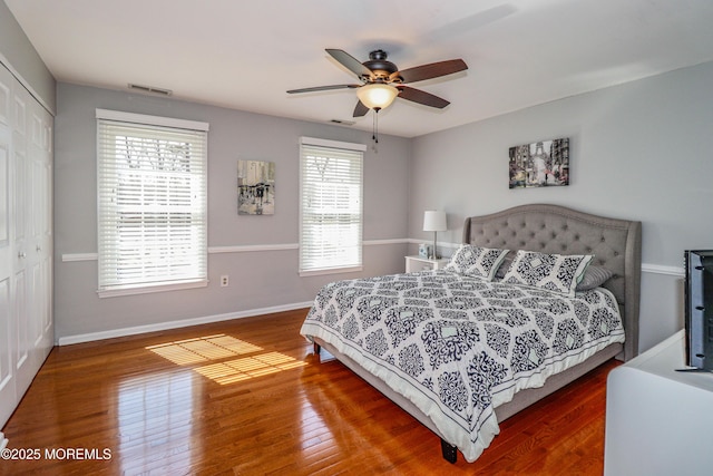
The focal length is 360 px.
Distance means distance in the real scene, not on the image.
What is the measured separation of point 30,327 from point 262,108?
2967 mm

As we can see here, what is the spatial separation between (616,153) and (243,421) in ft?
12.5

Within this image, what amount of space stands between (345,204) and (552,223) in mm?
2611

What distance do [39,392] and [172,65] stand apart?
2.68 meters

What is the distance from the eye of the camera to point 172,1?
81.7 inches

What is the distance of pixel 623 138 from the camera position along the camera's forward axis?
3238mm

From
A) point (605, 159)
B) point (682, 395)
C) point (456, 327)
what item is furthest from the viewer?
point (605, 159)

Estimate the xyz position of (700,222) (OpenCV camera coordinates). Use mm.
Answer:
(2699, -122, 2799)

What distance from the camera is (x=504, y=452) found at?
77.4 inches

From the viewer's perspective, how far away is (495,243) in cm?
423

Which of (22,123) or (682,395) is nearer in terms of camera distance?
(682,395)

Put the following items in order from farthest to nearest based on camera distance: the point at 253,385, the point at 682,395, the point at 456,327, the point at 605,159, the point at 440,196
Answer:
the point at 440,196, the point at 605,159, the point at 253,385, the point at 456,327, the point at 682,395

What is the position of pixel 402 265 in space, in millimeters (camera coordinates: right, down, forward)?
(745, 449, 5746)

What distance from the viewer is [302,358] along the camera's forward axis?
3.22 m

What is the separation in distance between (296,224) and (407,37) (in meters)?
2.82

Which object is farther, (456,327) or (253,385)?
(253,385)

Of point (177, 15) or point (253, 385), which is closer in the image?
point (177, 15)

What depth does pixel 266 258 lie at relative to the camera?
14.9 ft

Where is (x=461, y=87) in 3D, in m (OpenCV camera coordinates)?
(1.00, -1.43, 3.39)

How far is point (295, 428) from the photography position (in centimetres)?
218

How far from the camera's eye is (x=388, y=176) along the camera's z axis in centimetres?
545

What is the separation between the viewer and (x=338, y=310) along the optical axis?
2.95 metres

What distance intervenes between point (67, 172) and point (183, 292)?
5.27ft
